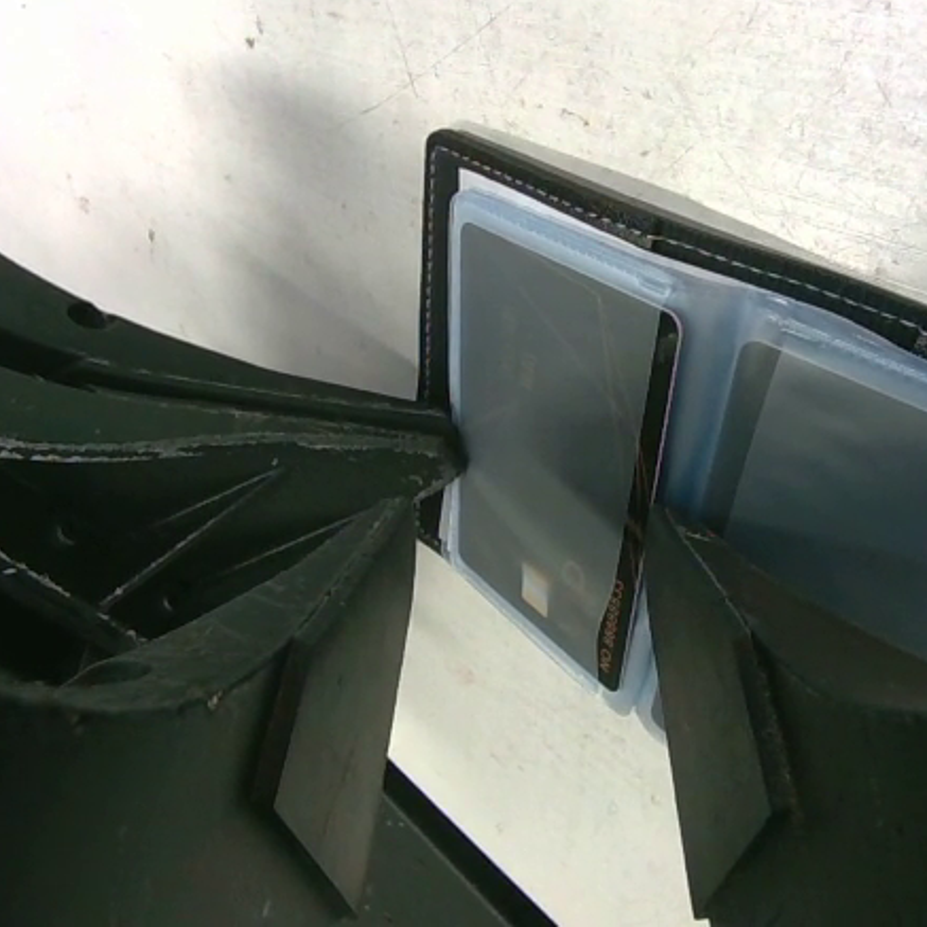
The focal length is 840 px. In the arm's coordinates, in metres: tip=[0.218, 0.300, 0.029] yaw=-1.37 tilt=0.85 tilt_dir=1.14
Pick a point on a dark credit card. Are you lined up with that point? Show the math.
Dark credit card: at (550, 418)
Where the gripper would land, going straight down: (590, 486)
Offset right in the image: about -0.011 m
Offset up in the image: about 0.011 m
Image right, in the arm's axes = (cos(yaw), sin(yaw)) = (cos(-1.37), sin(-1.37)) = (0.199, -0.980)
Image up, in the arm's axes = (-sin(yaw), cos(yaw)) = (0.980, 0.199)
Move = offset right * image right + offset up * image up = -0.011 * (0.199, -0.980) + 0.011 * (0.980, 0.199) = (0.009, 0.013) m
Target = tip + move = (0.218, 0.300) + (0.009, 0.013) = (0.227, 0.313) m
Length of the move = sqrt(0.009^2 + 0.013^2) = 0.016 m
Lined up (within 0.02 m)? 0.016 < 0.02, so yes
